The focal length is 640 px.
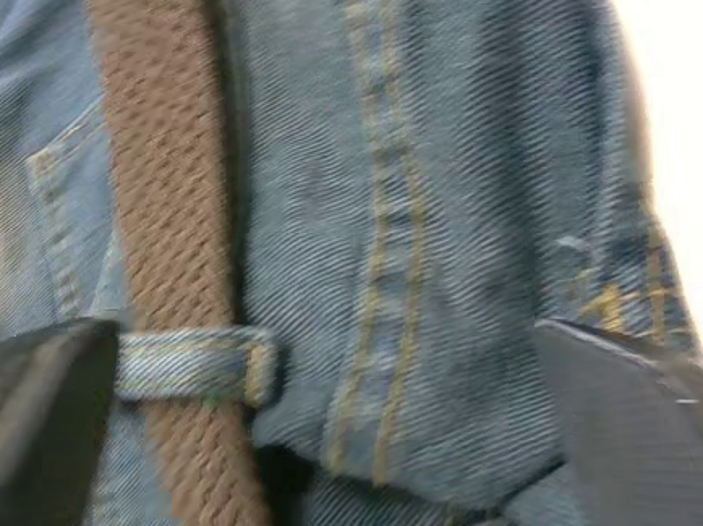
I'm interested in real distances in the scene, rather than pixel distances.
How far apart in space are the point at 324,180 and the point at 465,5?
42 millimetres

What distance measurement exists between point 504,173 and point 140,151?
0.095 metres

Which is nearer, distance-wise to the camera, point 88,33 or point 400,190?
point 400,190

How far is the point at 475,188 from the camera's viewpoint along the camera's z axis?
11.5cm

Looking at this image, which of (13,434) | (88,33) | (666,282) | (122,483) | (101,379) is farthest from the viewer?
(88,33)

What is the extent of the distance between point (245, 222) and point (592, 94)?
0.245 ft

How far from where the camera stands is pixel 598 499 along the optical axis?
8.4 centimetres

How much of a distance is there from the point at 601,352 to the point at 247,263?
81 millimetres

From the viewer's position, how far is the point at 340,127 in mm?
136

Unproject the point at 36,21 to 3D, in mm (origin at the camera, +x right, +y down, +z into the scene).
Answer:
(-107, -82, 212)

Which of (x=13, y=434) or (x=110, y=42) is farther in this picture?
(x=110, y=42)

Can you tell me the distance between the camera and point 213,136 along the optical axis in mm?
153

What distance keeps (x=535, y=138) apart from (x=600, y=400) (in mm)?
49

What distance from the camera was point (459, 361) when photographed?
0.357 ft

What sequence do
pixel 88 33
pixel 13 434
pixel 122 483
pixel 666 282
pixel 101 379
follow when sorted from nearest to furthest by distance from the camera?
1. pixel 13 434
2. pixel 101 379
3. pixel 666 282
4. pixel 122 483
5. pixel 88 33

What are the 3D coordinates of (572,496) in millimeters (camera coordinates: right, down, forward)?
(31, 33, 90)

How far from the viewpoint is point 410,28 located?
127mm

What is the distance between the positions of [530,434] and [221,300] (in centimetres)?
6.8

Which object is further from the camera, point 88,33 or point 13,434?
point 88,33

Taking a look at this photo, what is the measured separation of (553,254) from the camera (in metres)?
0.110

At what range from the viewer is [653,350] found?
3.14 inches

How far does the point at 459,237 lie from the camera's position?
114mm

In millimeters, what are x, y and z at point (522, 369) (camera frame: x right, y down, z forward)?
(28, 18, 108)
